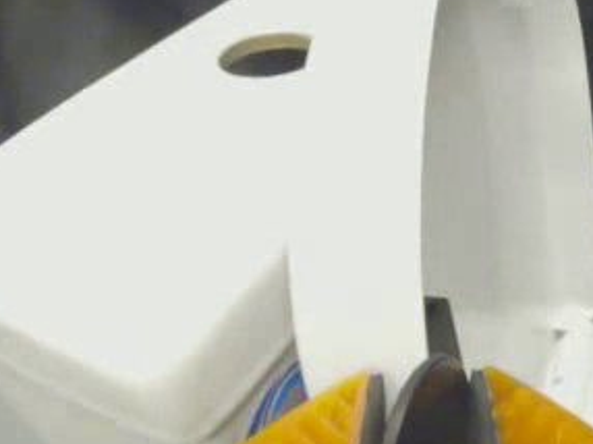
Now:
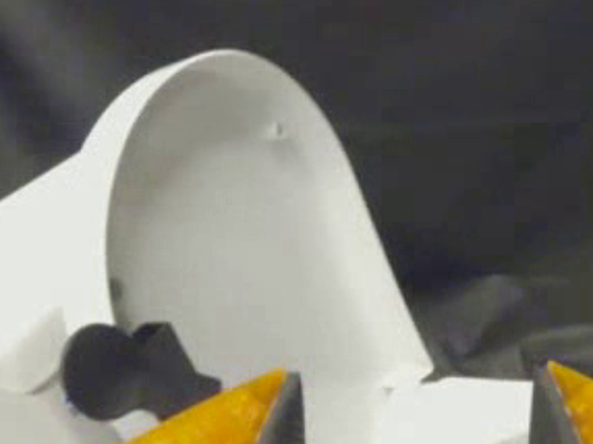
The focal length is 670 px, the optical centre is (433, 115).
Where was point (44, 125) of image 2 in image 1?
out of view
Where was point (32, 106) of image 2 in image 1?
out of view
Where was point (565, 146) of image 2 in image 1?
out of view
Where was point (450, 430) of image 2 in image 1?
out of view
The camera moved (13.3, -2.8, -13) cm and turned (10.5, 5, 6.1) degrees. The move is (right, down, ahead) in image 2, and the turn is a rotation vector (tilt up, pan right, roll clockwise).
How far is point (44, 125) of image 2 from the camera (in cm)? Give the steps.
Match in image 1: out of view, so can't triangulate
Depth ≈ 106.5 cm
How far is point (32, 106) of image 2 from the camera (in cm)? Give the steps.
Match in image 1: out of view, so can't triangulate
Depth ≈ 105.1 cm
